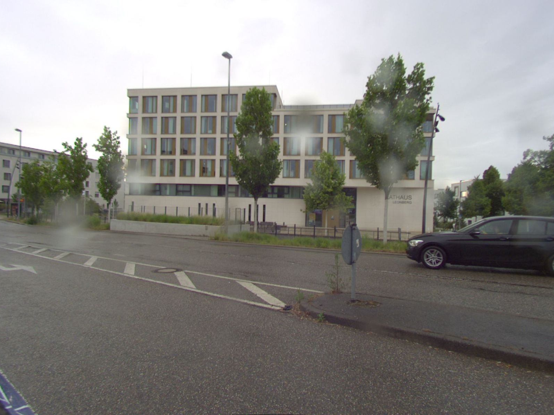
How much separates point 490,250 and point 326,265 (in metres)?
4.07

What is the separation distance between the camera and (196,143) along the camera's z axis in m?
53.2

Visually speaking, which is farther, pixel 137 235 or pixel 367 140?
pixel 137 235

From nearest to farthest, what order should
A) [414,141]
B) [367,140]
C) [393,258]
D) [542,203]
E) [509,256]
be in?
[509,256], [393,258], [367,140], [414,141], [542,203]

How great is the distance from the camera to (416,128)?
1490cm

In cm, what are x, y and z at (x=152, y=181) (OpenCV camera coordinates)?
(-1972, -396, 5403)

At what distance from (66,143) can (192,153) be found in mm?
26103

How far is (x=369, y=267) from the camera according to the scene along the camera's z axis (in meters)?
9.44

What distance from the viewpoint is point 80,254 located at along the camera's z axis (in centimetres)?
1229

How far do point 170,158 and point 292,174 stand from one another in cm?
1934

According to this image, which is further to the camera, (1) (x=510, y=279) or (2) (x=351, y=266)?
(2) (x=351, y=266)

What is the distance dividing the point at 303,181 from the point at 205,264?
138 feet

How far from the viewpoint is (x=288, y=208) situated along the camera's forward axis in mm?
53286

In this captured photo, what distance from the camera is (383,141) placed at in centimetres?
1434

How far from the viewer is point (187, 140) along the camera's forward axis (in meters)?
53.7

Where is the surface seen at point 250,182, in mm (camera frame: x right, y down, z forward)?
(-1393, -1274, 18046)

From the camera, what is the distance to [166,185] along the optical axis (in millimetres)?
53964

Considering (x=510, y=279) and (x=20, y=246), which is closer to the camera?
(x=510, y=279)

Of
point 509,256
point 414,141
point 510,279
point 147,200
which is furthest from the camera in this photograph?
point 147,200

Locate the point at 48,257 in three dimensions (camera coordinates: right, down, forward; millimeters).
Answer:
(-7725, 1641, 11481)

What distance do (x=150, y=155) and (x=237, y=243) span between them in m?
43.4

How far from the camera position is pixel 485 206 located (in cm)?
4517

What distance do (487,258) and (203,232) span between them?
566 inches
